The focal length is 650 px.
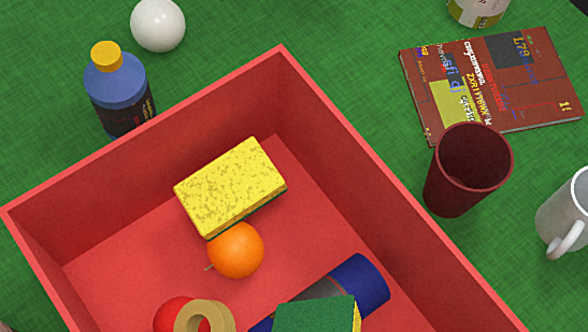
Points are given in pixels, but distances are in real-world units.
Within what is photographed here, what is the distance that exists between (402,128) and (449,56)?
0.118 m

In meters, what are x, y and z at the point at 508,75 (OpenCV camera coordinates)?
(0.269, -0.113, 0.822)

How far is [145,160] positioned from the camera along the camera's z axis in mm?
631

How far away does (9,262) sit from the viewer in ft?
2.293

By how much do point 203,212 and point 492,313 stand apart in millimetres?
290

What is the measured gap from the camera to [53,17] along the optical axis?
84.0 centimetres

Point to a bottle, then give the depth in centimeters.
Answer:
[118, 89], 67.6 centimeters

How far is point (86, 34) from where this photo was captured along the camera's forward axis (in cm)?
83.1

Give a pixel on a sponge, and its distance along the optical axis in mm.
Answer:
(230, 189), 654 mm

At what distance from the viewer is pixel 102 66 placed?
0.652 meters

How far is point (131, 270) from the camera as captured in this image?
0.700 m

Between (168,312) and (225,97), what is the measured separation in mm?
217

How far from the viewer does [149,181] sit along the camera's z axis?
67.0 cm

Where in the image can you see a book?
(490, 83)

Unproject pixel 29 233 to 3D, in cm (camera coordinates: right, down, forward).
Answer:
(-24.7, 6.3, 59.9)

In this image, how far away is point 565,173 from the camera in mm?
781
